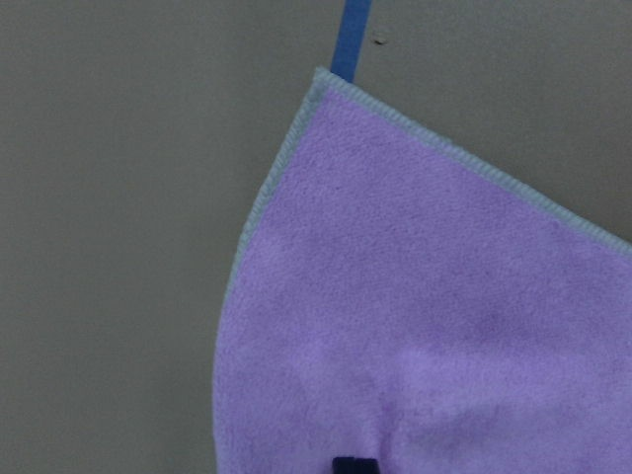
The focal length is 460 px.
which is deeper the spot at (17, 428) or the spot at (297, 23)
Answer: The spot at (17, 428)
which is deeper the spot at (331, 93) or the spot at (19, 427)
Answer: The spot at (19, 427)
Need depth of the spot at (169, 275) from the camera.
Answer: About 20.3 cm
